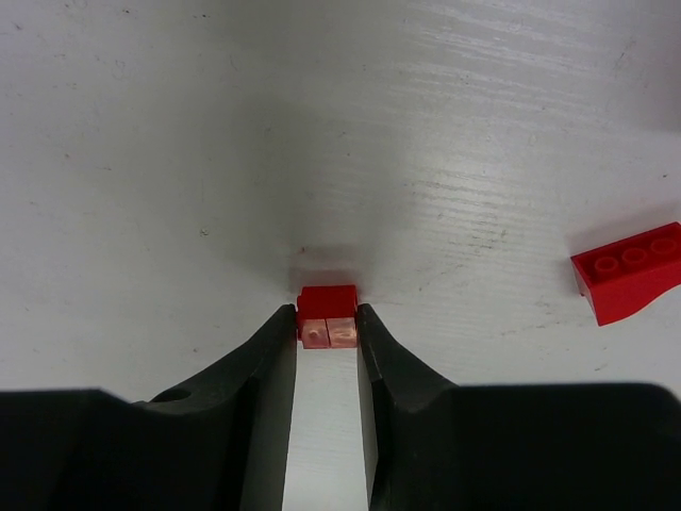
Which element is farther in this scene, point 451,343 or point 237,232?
point 451,343

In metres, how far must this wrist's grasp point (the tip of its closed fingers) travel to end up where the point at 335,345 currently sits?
0.013

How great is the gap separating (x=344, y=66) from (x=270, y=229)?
0.183 feet

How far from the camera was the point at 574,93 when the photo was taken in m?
0.106

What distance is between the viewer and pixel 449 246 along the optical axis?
0.139 metres

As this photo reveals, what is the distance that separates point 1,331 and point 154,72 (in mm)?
141

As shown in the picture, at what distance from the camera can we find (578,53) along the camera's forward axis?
3.96 inches

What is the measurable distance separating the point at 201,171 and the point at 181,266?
0.040 meters

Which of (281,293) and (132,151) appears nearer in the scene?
(132,151)

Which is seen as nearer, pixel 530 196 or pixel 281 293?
pixel 530 196

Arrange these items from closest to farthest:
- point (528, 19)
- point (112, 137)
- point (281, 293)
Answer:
1. point (528, 19)
2. point (112, 137)
3. point (281, 293)

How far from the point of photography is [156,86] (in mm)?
109

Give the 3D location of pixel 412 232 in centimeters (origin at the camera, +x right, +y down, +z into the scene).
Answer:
(2.3, -0.8, 13.6)

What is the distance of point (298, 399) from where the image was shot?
20.0 cm

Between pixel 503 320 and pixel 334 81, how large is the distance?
0.109m

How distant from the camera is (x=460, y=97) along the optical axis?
108 millimetres

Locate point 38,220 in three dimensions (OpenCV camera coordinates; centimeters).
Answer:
(-10.1, -1.2, 13.8)

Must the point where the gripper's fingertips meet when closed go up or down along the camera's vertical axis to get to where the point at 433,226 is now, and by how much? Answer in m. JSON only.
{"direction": "up", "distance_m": 0.029}

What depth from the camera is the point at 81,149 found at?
0.396 ft

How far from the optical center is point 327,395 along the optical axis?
19.7cm

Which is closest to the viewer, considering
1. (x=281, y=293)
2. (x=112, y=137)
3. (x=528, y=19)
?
(x=528, y=19)

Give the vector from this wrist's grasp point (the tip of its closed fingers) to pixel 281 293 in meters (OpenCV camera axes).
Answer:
(-0.017, -0.006, 0.006)

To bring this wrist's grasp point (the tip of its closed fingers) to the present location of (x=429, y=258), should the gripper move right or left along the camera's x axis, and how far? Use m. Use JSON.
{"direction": "right", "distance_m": 0.035}

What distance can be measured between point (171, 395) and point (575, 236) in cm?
12.6

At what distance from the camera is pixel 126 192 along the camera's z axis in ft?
0.424

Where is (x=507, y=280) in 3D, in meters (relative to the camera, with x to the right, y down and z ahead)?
(0.058, 0.008, 0.148)
